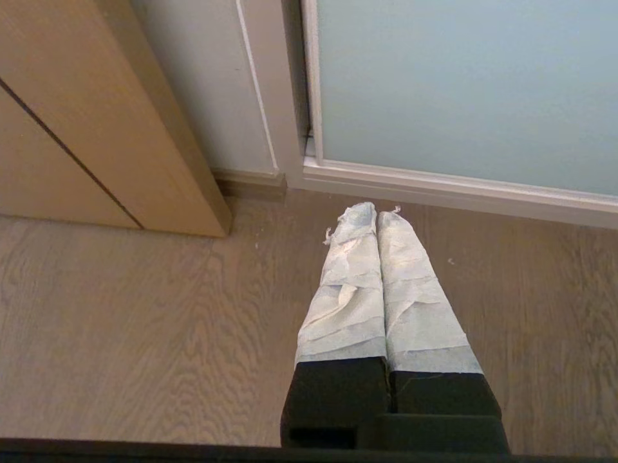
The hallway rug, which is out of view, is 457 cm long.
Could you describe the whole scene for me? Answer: The camera looks down at a brownish wood-grain floor, with a black gripper coming in from the bottom whose two closed fingers are wrapped in frayed whitish tape. At the upper left is a light wooden piece of furniture with a dark seam, next to a pale wall with a small wooden baseboard. At the upper right is a pale blue-green panel set in a light frame.
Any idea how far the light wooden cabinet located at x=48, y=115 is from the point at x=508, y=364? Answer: 758 millimetres.
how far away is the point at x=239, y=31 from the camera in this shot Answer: 501 millimetres.
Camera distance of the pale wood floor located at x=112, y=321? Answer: 749 millimetres.
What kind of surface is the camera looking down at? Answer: A wood-grain floor
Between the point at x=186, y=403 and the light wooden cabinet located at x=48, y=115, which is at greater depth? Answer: The point at x=186, y=403.
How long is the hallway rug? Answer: 457 cm
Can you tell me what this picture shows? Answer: A gripper with two fingers wrapped in whitish tape reaches over a wood-grain floor, toward a pale, frosted-looking panel in a light frame beside a piece of wooden furniture.
